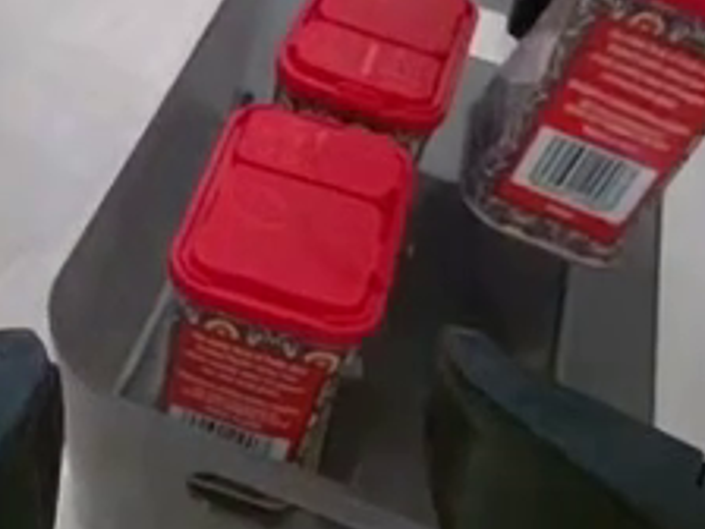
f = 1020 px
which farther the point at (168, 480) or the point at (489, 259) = the point at (489, 259)
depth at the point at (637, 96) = 25 cm
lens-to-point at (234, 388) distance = 25 cm
